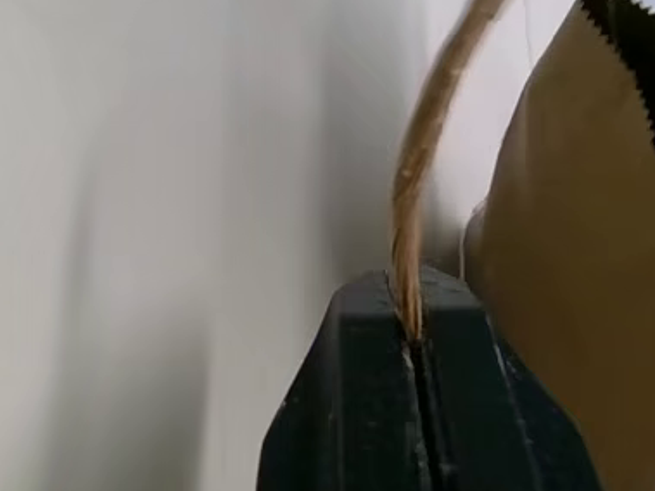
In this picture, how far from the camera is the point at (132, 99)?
approximately 13.9 cm
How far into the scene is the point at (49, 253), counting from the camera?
approximately 11.5 cm
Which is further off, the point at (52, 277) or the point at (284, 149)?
the point at (284, 149)
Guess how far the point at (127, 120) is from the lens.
approximately 13.6 cm
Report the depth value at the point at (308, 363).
approximately 7.1 cm
